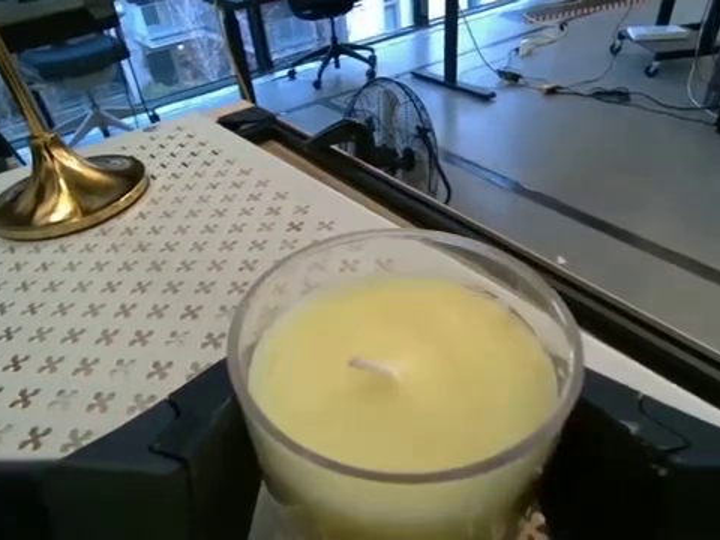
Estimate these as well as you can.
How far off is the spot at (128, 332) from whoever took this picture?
0.12 meters
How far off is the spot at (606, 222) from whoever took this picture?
1.78 meters
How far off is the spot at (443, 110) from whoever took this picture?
2.67 meters
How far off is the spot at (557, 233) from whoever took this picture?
1.77 meters
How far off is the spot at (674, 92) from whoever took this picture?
2.58 meters
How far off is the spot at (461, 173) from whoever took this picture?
2.14 meters
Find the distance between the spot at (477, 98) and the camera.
2.75 meters
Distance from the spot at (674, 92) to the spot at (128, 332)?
3.14 meters
